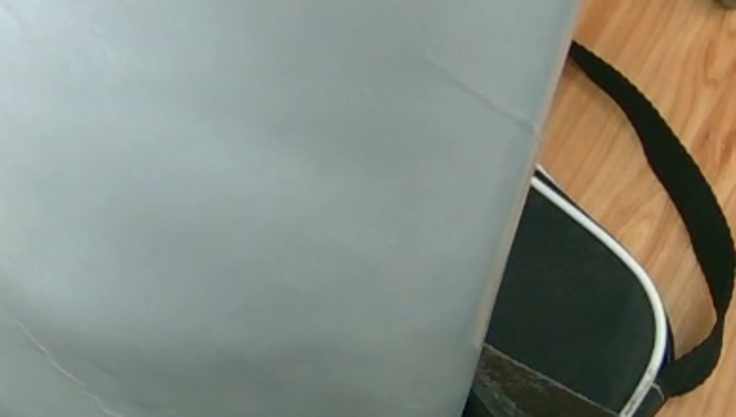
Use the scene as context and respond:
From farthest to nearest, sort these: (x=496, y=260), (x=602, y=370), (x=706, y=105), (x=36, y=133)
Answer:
1. (x=706, y=105)
2. (x=602, y=370)
3. (x=496, y=260)
4. (x=36, y=133)

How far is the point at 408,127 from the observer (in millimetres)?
66

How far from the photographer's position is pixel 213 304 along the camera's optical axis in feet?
0.224

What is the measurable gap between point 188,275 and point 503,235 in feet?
0.105

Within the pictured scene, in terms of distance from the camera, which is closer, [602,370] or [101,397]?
[101,397]

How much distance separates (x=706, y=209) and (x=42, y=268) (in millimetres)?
302

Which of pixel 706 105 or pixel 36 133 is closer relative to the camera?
pixel 36 133

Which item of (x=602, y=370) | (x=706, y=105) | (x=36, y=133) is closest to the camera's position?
(x=36, y=133)

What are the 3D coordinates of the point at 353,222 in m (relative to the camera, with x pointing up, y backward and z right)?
(-0.001, -0.068, -0.001)

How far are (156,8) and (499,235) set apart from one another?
41 millimetres

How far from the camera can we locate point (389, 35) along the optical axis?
0.062m

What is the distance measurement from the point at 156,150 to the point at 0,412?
1.48 inches

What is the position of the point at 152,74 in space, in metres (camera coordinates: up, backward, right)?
(0.010, -0.059, -0.016)

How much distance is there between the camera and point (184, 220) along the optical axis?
0.211ft

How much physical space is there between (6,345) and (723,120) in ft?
1.068

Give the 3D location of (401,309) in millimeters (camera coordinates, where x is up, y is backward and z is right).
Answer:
(-9, -76, 3)

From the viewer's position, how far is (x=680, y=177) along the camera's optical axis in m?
0.337

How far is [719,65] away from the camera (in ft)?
1.169

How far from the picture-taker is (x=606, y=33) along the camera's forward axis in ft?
1.211

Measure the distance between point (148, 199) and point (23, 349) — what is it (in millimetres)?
23

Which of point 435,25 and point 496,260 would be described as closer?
point 435,25

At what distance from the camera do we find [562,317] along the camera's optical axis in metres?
0.306

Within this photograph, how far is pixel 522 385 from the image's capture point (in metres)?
0.103
